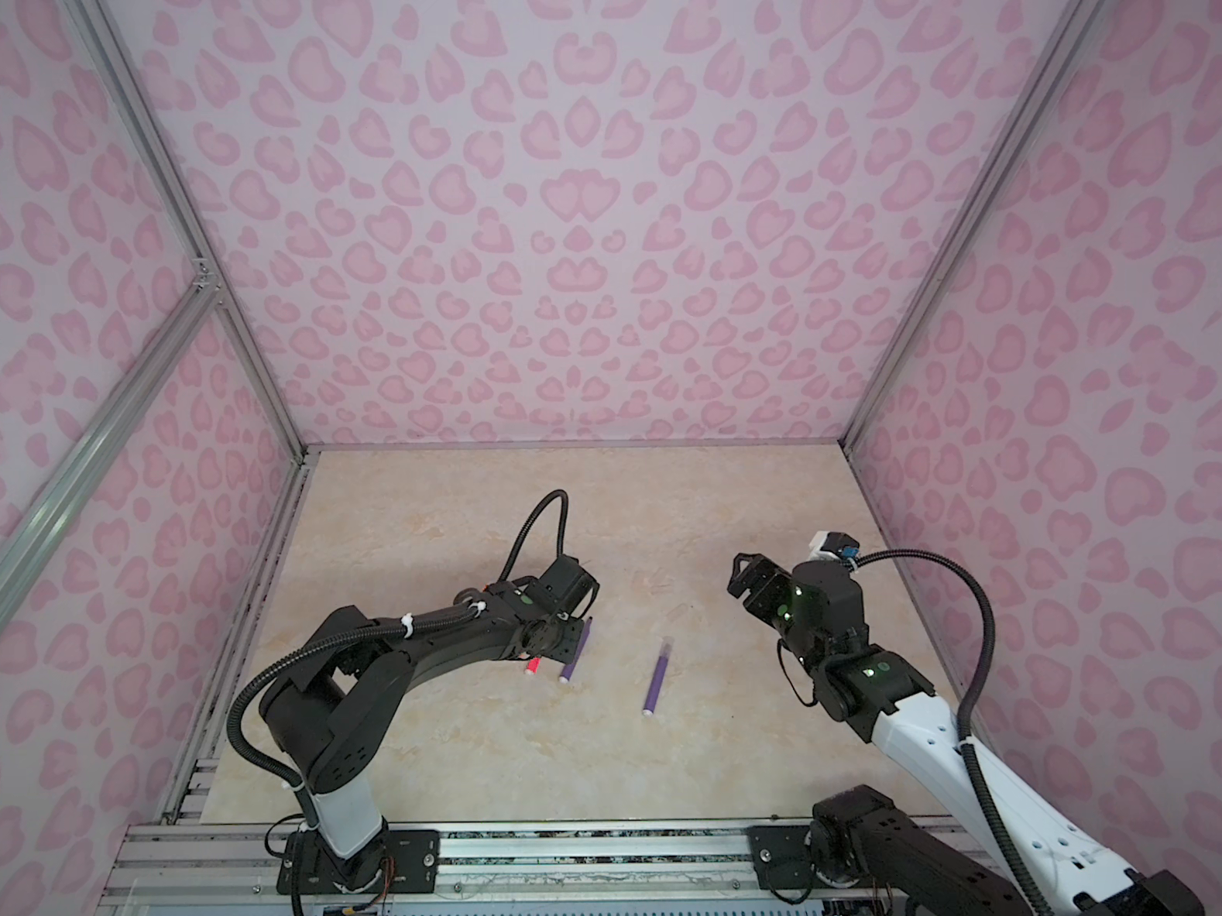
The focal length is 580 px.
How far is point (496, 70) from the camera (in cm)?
77.2
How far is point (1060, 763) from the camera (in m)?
0.781
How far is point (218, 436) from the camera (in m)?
1.004
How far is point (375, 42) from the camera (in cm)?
74.6
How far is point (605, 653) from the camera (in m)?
0.939
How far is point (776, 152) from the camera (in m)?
0.841
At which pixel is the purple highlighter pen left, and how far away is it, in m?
(649, 706), 0.874 m
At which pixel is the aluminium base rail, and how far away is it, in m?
(229, 864), 0.764 m
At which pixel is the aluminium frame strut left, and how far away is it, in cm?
(203, 288), 91.5 cm
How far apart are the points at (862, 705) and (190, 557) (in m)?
0.952
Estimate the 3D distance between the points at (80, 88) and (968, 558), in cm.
141.7
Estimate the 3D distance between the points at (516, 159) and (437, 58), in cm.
15.5
